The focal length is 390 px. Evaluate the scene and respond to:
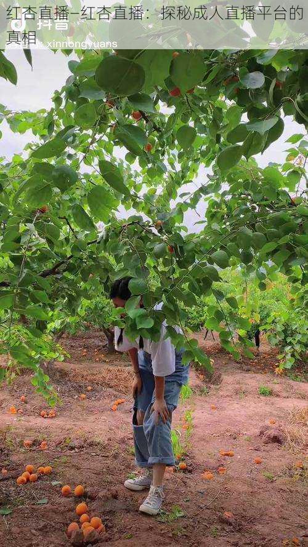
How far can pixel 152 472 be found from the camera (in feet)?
11.1

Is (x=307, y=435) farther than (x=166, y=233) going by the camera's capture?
Yes

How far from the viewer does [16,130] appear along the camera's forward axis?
7.72ft

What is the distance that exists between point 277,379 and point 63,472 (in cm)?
508

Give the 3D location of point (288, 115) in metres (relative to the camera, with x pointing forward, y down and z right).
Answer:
(1.02, -0.41, 0.35)

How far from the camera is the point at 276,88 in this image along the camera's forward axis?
0.88m

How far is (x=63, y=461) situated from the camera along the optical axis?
358 centimetres

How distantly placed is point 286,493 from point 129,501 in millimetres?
1390

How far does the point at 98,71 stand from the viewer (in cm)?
58

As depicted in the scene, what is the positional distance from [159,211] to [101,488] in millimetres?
2223

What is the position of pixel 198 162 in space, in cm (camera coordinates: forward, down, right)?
(282, -80, 32)

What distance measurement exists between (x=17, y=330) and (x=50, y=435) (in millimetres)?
1769

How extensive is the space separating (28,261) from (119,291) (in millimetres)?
842

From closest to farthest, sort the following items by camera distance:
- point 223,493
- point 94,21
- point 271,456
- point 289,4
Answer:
point 289,4
point 94,21
point 223,493
point 271,456

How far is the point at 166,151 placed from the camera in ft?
8.88

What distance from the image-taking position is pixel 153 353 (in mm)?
2609

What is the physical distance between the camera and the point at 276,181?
2.00 metres

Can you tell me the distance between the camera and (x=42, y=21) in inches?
52.6

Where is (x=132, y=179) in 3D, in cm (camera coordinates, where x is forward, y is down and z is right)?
(296, -71, -17)

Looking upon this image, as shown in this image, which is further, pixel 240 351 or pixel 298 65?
pixel 240 351

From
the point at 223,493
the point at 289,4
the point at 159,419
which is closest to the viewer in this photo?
the point at 289,4

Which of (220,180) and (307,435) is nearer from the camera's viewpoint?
(220,180)

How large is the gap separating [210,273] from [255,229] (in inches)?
20.0
